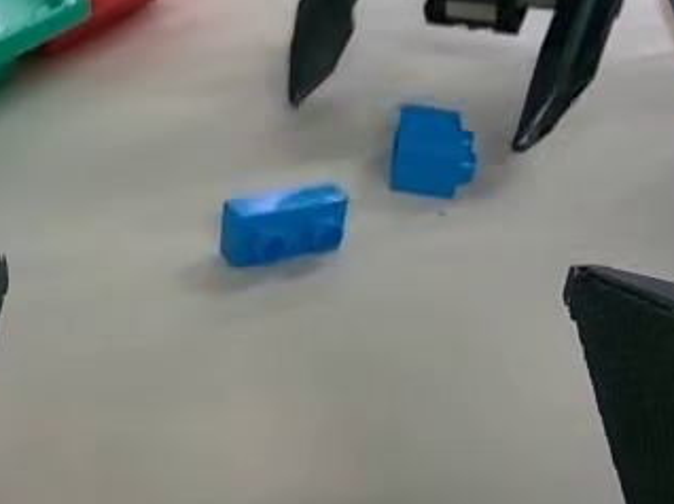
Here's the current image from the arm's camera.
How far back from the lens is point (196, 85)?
30.1 cm

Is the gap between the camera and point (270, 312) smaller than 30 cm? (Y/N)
Y

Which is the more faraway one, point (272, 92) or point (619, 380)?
Point (272, 92)

